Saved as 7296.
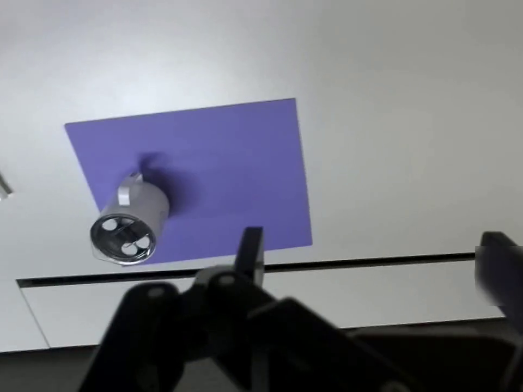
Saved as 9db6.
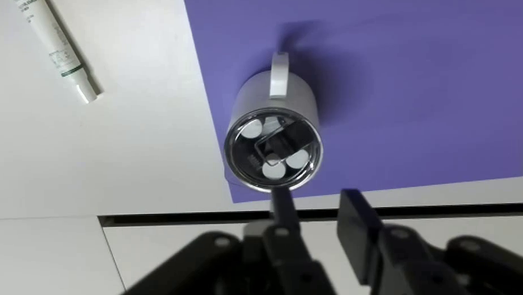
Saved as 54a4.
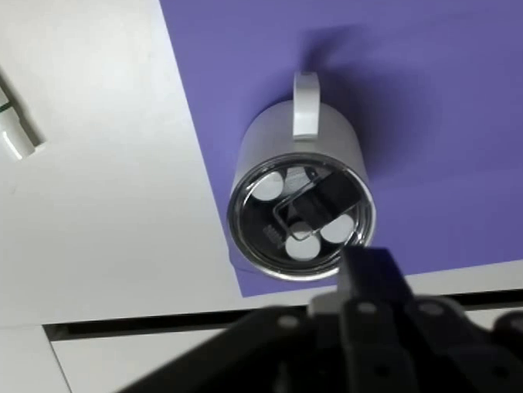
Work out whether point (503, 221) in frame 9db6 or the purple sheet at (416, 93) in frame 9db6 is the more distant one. point (503, 221) in frame 9db6
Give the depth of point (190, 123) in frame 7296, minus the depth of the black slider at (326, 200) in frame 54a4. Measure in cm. 25.4
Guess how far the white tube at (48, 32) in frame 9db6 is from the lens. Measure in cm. 40.1
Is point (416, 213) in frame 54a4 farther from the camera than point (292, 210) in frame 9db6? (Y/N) Y.
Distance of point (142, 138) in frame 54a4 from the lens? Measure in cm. 41.3
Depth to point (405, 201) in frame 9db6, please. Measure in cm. 49.3
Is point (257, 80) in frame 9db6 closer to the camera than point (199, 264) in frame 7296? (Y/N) Y.
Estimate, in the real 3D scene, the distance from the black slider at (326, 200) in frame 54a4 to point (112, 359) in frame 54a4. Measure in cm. 30.3
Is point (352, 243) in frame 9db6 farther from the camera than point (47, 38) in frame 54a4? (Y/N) N.
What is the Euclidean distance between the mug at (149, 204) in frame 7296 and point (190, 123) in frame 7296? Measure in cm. 12.7
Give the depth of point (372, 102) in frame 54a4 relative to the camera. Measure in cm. 38.9
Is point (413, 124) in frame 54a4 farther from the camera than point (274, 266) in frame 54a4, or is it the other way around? point (413, 124) in frame 54a4
